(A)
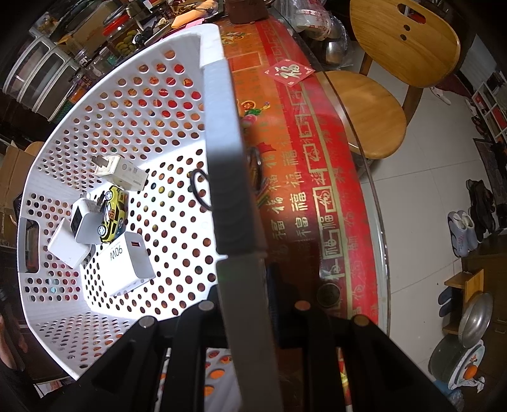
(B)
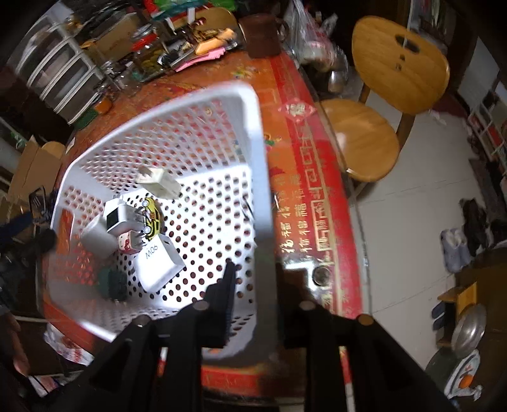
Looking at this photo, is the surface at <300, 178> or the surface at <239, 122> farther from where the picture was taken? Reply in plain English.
Comparing how far the surface at <300, 178> and the surface at <239, 122> are from the camera, the farther is the surface at <300, 178>.
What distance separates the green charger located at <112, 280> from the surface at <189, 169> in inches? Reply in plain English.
The distance of the green charger located at <112, 280> from the surface at <189, 169> is about 8.0in.
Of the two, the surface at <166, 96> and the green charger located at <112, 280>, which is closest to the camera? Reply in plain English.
Of the surface at <166, 96> and the green charger located at <112, 280>, the lower depth value goes to the green charger located at <112, 280>.
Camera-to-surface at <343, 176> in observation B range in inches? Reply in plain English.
The camera is separated from the surface at <343, 176> in observation B by 9.6in.
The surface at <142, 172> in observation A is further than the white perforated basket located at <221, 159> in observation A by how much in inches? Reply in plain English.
Along the optical axis, the surface at <142, 172> in observation A is offset behind the white perforated basket located at <221, 159> in observation A by 5.5in.
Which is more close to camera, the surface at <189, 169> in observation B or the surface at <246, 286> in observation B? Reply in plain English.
Of the surface at <189, 169> in observation B and the surface at <246, 286> in observation B, the lower depth value goes to the surface at <246, 286> in observation B.
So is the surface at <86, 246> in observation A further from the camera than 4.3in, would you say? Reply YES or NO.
YES
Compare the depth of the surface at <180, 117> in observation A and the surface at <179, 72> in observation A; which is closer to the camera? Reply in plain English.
From the camera's viewpoint, the closer of the surface at <180, 117> in observation A and the surface at <179, 72> in observation A is the surface at <179, 72> in observation A.
